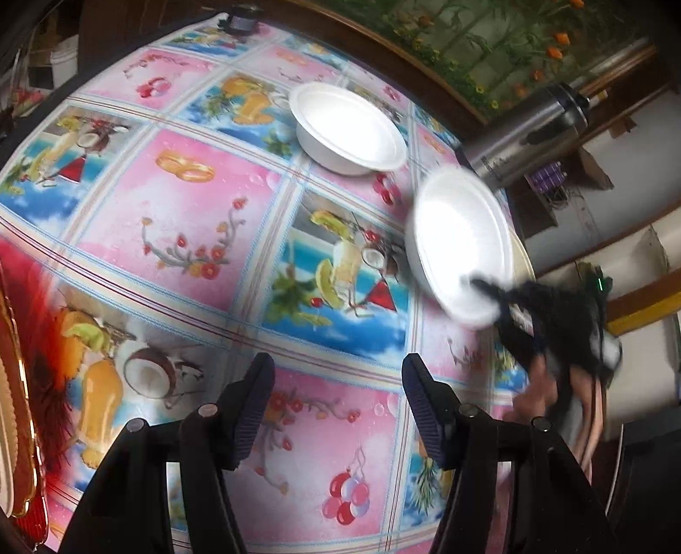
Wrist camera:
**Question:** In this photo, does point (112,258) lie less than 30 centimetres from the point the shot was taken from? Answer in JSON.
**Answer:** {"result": true}

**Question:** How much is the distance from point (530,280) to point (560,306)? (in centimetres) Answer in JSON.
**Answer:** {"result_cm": 4.1}

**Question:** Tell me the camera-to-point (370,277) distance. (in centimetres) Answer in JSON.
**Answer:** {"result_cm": 22.5}

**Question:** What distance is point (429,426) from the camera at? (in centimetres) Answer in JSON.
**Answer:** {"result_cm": 7.7}

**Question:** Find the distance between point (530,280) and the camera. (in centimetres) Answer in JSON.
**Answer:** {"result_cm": 20.1}

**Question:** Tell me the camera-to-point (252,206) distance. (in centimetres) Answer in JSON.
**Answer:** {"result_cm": 19.0}

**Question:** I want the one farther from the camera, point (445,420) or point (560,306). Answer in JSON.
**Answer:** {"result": "point (560,306)"}

